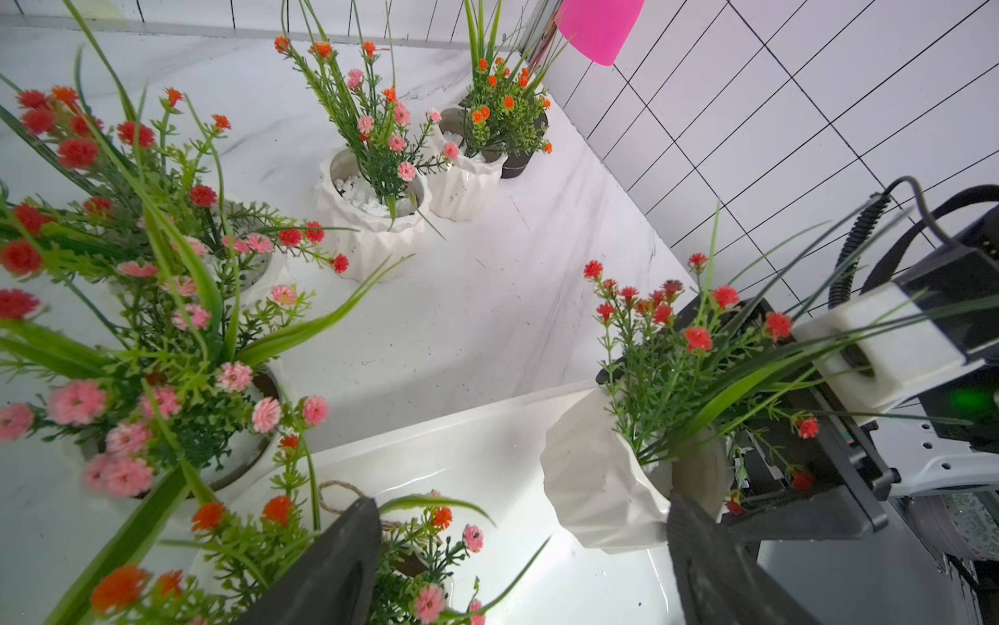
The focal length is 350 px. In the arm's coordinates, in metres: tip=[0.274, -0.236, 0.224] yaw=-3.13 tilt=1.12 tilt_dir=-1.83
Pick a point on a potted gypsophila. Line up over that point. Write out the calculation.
Potted gypsophila: pixel (383, 213)
Going straight down, the gripper lands at: (437, 527)
Offset right in the image ~ -0.050 m
Offset up in the image ~ 0.203 m
Image right, in the arm's axes = (cos(yaw), sin(yaw)) = (cos(-3.13), sin(-3.13)) = (-1.000, -0.012)
Image up, in the arm's axes = (-sin(yaw), cos(yaw)) = (0.012, -1.000)
Move = offset right * image right + offset up * image up = -0.050 * (-1.000, -0.012) + 0.203 * (0.012, -1.000) = (0.052, -0.202) m
New position = tip + move = (0.274, -0.236) + (0.052, -0.202) = (0.326, -0.438) m
Distance to move = sqrt(0.052**2 + (-0.202)**2) = 0.209 m
Lined up to begin with (within 0.02 m)? 0.209 >= 0.02, so no
